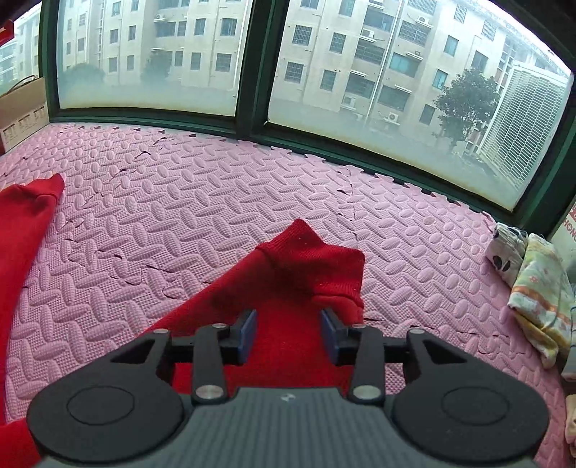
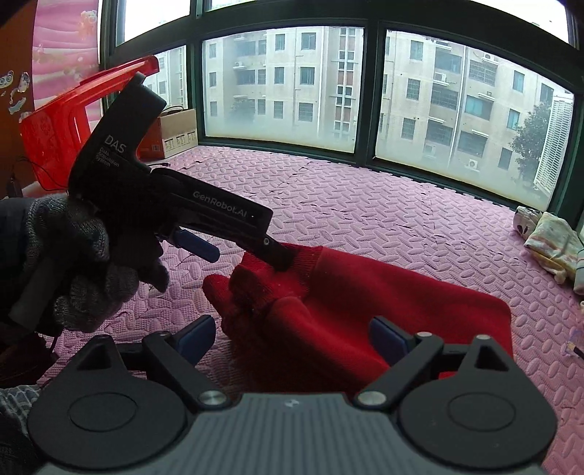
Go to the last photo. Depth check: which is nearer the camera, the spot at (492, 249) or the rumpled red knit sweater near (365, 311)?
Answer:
the rumpled red knit sweater near (365, 311)
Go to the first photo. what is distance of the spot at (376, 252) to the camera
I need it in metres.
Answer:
0.269 m
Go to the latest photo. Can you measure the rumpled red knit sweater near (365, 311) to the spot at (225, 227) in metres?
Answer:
0.111 m
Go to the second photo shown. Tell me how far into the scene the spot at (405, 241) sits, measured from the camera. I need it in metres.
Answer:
0.381 m
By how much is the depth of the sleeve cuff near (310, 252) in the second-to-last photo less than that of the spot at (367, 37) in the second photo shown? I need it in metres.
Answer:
0.302 m
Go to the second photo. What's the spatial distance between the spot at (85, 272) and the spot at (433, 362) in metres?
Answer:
0.188 m
